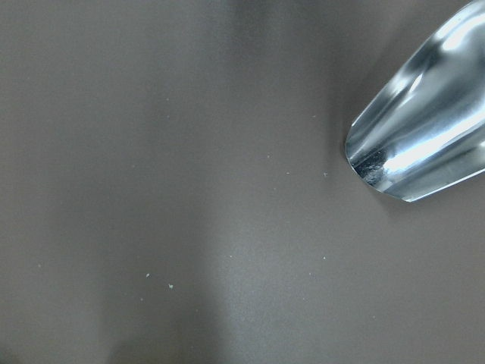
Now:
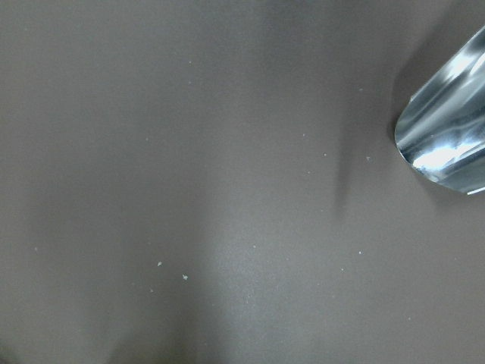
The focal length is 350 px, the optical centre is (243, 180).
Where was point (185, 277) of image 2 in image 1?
[171, 287]
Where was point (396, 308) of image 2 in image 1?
[361, 307]
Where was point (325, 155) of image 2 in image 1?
[287, 173]
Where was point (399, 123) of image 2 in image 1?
[349, 139]
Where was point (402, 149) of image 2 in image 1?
[353, 164]
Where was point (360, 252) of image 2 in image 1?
[324, 258]
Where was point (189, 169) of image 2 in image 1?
[170, 190]
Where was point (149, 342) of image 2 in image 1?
[141, 348]
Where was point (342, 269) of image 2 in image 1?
[309, 274]
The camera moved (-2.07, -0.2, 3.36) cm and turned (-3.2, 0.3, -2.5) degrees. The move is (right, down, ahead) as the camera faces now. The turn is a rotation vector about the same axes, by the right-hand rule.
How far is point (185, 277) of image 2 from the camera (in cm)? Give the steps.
Same point in image 1: (171, 287)
Lens distortion: small
Corrected for the turn = (171, 287) rotated by (3.2, -0.3, 2.5) degrees = (166, 263)
Disparity in x = 166 − 185 = -19 px
Pixels from centre = 166 − 243 = -77 px
Depth = (focal length × move right − pixels from centre × move ahead) / disparity = (350 × (-2.07) − (-77) × 3.36) / (-19) = (-724.5 − (-258.72)) / (-19) = -465.78 / (-19) = 24.5 cm
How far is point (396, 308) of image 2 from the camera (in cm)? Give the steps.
Same point in image 1: (361, 307)
Lens distortion: small
Corrected for the turn = (361, 307) rotated by (3.2, -0.3, 2.5) degrees = (352, 290)
Disparity in x = 352 − 396 = -44 px
Pixels from centre = 352 − 243 = 109 px
Depth = (focal length × move right − pixels from centre × move ahead) / disparity = (350 × (-2.07) − 109 × 3.36) / (-44) = (-724.5 − 366.24) / (-44) = -1090.74 / (-44) = 24.8 cm
